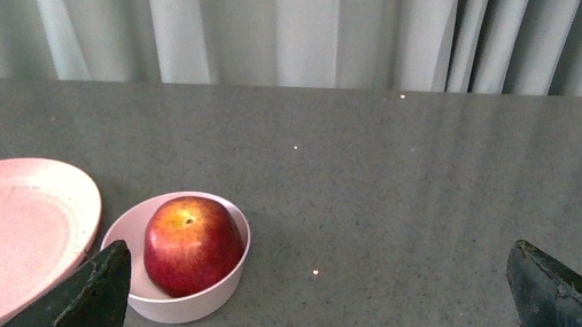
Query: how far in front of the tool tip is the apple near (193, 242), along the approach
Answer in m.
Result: about 0.185 m
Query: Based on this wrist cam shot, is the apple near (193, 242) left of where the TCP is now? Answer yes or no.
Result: yes
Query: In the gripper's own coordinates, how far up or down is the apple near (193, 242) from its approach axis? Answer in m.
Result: down by 0.161 m
